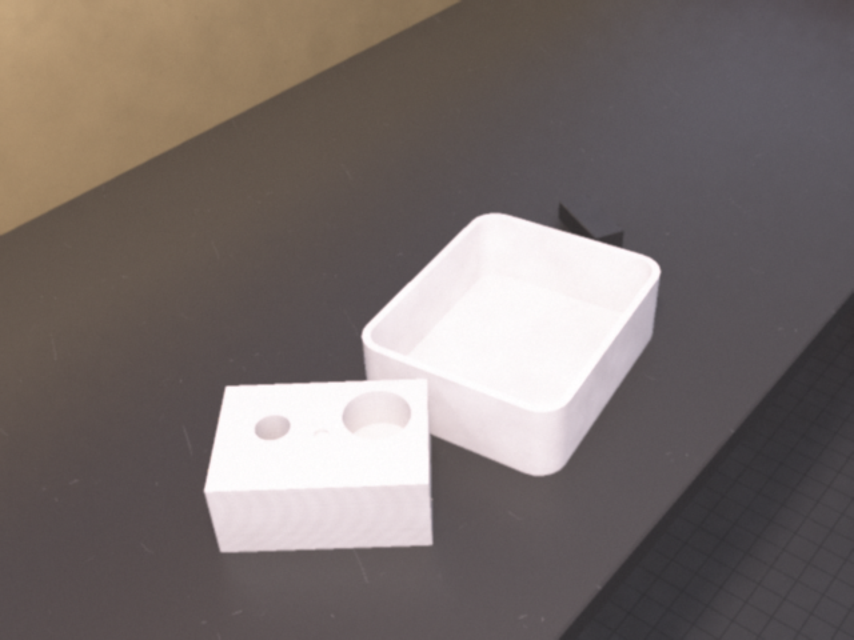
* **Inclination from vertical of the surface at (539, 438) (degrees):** 0
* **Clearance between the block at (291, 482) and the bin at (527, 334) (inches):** 0.2
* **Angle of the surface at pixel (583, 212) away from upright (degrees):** 89
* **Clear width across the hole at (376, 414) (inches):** 1.9
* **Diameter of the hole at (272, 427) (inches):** 1.0
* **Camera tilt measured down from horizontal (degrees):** 39
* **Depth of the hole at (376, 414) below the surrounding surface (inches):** 1.3
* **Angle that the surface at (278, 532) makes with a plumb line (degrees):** 0
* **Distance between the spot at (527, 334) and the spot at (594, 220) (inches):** 6.3
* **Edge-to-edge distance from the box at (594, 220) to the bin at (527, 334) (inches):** 2.5
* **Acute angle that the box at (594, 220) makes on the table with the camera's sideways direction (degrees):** 67
